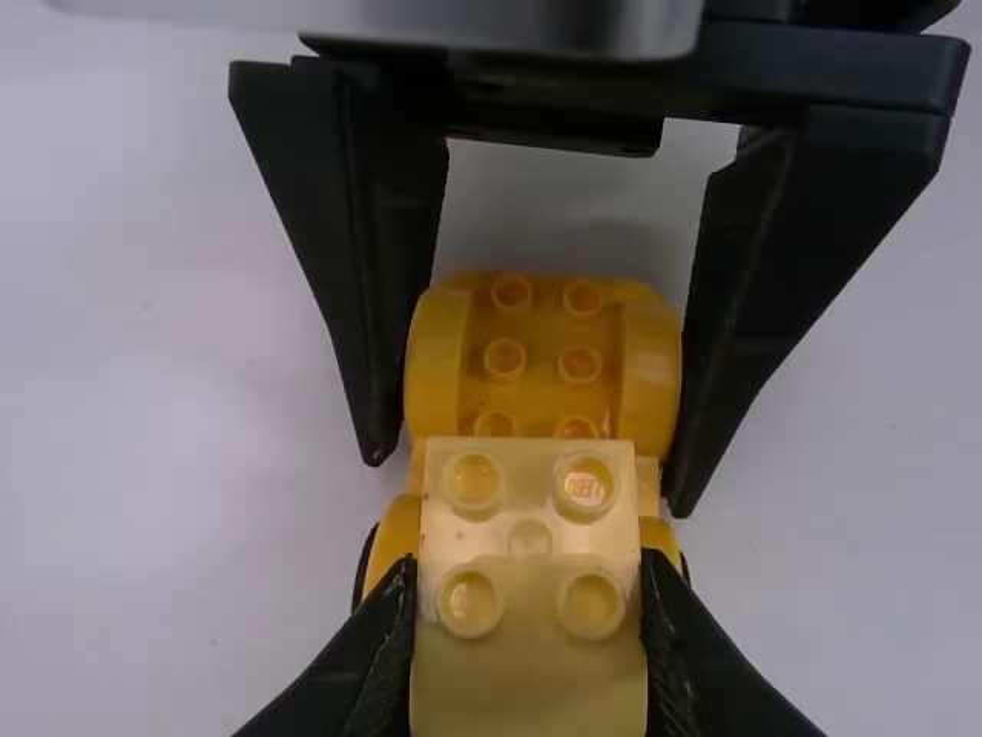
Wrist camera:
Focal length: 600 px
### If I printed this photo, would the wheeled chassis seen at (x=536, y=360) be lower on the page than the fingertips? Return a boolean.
false

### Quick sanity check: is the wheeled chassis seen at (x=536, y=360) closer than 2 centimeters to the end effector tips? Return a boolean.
false

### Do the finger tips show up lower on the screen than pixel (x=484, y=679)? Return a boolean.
false

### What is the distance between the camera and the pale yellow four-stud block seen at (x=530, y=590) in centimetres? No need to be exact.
9

